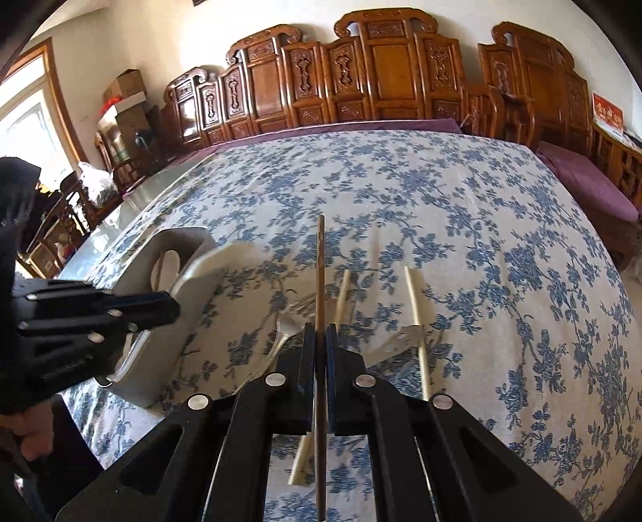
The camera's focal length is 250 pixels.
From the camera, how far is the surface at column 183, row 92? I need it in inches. ~49.8 inches.
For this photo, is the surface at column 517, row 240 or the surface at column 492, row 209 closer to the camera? The surface at column 517, row 240.
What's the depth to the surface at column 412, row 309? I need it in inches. ~7.9 inches.
